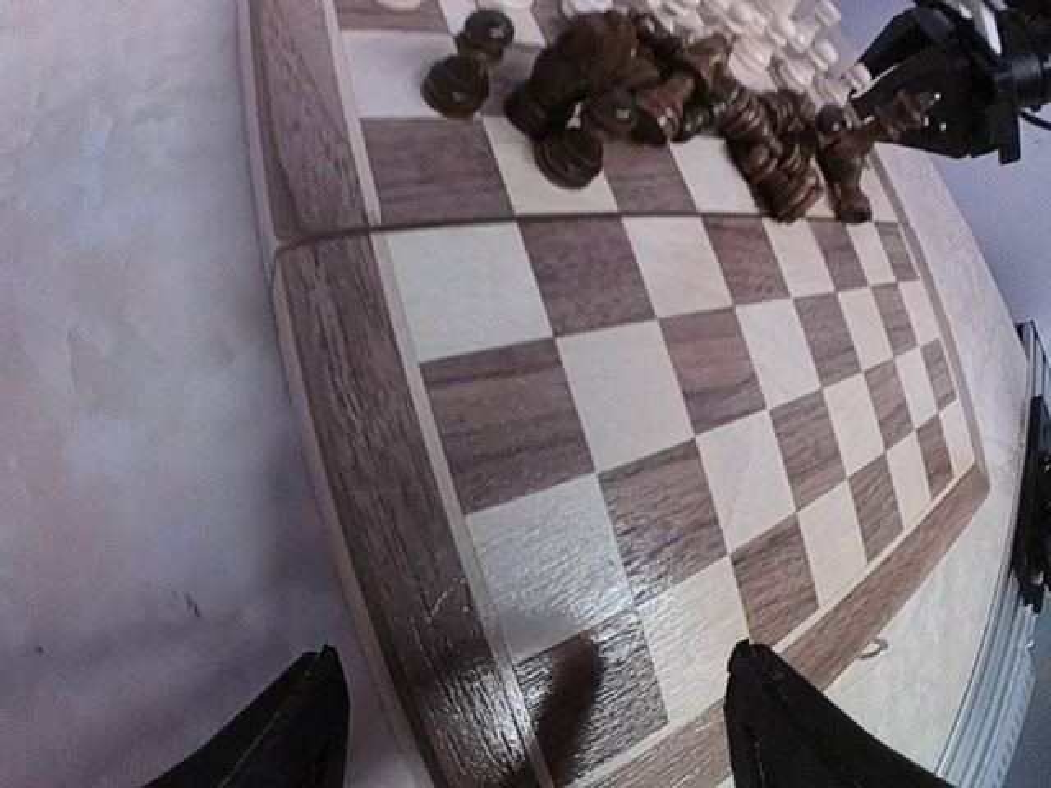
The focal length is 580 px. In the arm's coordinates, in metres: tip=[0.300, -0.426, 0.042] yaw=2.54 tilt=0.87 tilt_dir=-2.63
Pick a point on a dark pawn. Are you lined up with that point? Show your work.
Dark pawn: at (567, 155)
Going straight down, the gripper lands at: (481, 663)
Gap right in the picture ≈ 0.023 m
Gap up in the picture ≈ 0.132 m
Picture right, in the arm's axes = (cos(yaw), sin(yaw)) = (cos(2.54), sin(2.54)) = (-0.824, 0.566)
Picture up, in the arm's axes = (-sin(yaw), cos(yaw)) = (-0.566, -0.824)
Move = gap right * picture right + gap up * picture up = 0.023 * (-0.824, 0.566) + 0.132 * (-0.566, -0.824) = (-0.094, -0.096) m
Target = tip + move = (0.300, -0.426) + (-0.094, -0.096) = (0.206, -0.522) m
Distance to move = sqrt((-0.094)^2 + (-0.096)^2) = 0.134 m
Lined up (within 0.02 m)? 0.134 >= 0.02, so no
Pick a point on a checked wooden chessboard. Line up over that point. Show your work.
Checked wooden chessboard: at (644, 422)
Going straight down, the gripper lands at: (481, 663)
Gap right in the picture ≈ 0.048 m
Gap up in the picture ≈ 0.057 m
Picture right, in the arm's axes = (cos(yaw), sin(yaw)) = (cos(2.54), sin(2.54)) = (-0.824, 0.566)
Picture up, in the arm's axes = (-sin(yaw), cos(yaw)) = (-0.566, -0.824)
Move = gap right * picture right + gap up * picture up = 0.048 * (-0.824, 0.566) + 0.057 * (-0.566, -0.824) = (-0.072, -0.020) m
Target = tip + move = (0.300, -0.426) + (-0.072, -0.020) = (0.228, -0.446) m
Distance to move = sqrt((-0.072)^2 + (-0.020)^2) = 0.075 m
Lined up before moving (within 0.02 m)? 0.075 >= 0.02, so no
